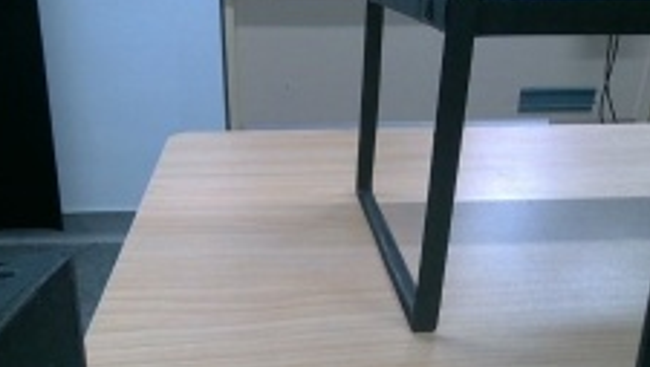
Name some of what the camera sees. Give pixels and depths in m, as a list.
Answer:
- rack (437, 151): 0.267 m

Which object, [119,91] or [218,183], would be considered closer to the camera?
[218,183]

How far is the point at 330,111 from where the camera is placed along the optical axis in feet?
5.727

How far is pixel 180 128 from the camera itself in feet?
5.556

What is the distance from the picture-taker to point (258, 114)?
173.4 centimetres

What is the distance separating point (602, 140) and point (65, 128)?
1395mm

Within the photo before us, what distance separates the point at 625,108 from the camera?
6.038ft

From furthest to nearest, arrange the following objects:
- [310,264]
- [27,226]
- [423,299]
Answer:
[27,226] → [310,264] → [423,299]

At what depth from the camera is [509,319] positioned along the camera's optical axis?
0.321 metres

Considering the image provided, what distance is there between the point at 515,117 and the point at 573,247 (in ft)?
4.825

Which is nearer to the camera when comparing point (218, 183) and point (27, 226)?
point (218, 183)

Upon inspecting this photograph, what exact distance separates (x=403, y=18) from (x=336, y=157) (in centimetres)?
118.1

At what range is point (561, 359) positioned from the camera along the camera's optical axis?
0.288 m

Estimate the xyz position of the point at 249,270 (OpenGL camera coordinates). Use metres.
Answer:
(-0.045, -0.052, -0.369)

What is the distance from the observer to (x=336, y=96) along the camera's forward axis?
173.3cm

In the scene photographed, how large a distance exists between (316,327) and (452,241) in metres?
0.142

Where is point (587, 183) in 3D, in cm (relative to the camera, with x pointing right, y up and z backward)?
(21.7, -0.1, -53.3)

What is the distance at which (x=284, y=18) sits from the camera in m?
1.658
